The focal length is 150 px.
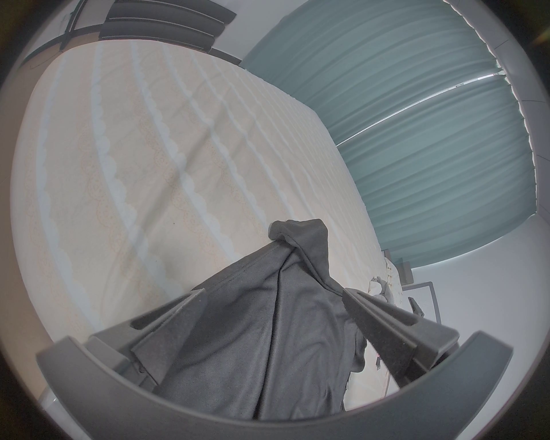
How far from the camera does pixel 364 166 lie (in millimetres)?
1247

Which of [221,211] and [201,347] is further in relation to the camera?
[221,211]

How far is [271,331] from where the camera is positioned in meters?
0.163

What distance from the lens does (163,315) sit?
55 mm

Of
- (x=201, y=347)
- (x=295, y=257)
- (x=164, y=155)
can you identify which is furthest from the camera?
(x=295, y=257)

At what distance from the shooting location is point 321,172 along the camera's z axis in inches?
19.69

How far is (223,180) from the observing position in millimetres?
192

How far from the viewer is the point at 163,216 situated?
0.126 meters

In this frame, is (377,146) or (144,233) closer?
(144,233)

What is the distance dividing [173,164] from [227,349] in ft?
0.693

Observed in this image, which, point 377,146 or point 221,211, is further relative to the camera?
point 377,146

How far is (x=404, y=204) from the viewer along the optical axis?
3.871ft

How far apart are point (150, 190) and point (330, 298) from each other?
0.353 meters

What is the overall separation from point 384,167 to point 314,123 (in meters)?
0.881

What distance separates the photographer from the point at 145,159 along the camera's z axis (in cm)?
12.2

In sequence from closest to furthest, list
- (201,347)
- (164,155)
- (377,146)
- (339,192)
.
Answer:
(201,347)
(164,155)
(339,192)
(377,146)

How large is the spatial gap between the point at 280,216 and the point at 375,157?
4.670ft

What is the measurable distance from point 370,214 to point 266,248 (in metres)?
1.589

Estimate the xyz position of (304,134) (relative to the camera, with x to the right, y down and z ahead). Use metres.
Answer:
(0.119, -0.341, 0.535)

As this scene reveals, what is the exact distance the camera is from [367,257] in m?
0.648

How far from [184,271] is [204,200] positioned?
8.3 centimetres

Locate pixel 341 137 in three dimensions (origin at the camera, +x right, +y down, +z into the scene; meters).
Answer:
(0.646, -0.801, 1.257)

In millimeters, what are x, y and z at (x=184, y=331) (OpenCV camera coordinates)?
(-50, 62, 62)
